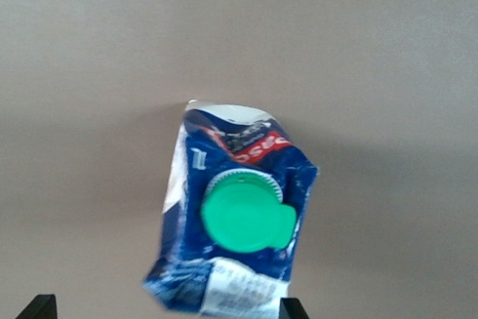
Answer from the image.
- I need the width of the green cap. Roughly is fine.
- About 4cm.
